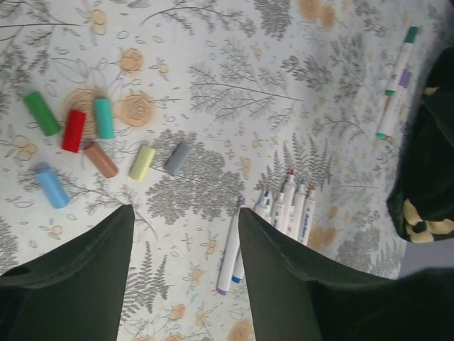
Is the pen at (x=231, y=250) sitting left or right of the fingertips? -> Right
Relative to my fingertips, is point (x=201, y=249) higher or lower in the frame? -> Lower
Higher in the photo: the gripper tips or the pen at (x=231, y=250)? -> The gripper tips
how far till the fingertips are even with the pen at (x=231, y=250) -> Approx. 2.9 inches
